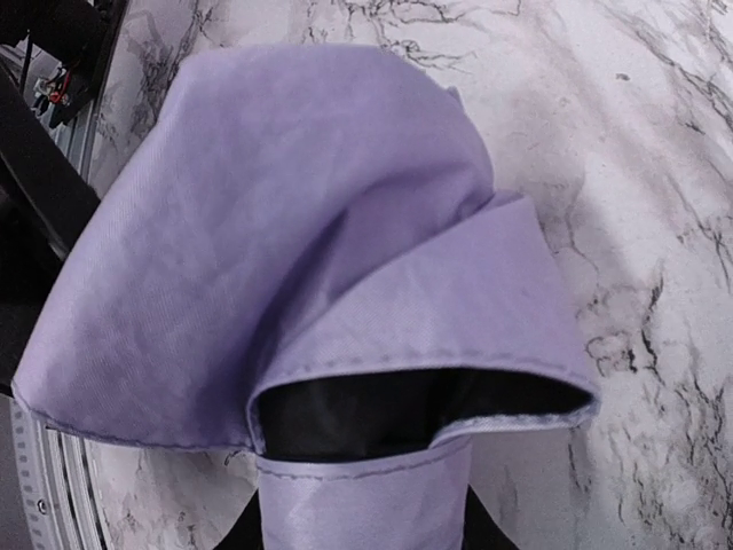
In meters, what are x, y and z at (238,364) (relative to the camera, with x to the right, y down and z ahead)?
(-0.021, 0.016, 0.067)

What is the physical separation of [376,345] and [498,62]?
4.96 inches

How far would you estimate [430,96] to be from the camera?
72 mm

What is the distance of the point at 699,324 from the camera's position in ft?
0.28

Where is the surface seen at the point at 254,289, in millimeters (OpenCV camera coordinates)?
(-17, 3, 63)

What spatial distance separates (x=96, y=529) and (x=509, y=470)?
208 millimetres

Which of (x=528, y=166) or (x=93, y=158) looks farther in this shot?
(x=93, y=158)

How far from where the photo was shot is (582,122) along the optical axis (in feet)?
0.37

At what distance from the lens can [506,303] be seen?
0.197 feet

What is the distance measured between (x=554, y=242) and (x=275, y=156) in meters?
0.09

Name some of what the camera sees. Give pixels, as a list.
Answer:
- fabric band [361,504]

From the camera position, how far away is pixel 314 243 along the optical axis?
0.07 m

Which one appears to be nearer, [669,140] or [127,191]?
[127,191]

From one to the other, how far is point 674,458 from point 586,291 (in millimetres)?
58

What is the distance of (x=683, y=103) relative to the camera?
99 millimetres

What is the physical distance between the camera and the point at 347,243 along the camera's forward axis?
2.57 inches

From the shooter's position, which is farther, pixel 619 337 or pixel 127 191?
pixel 619 337

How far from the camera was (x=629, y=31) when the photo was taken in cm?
11.1
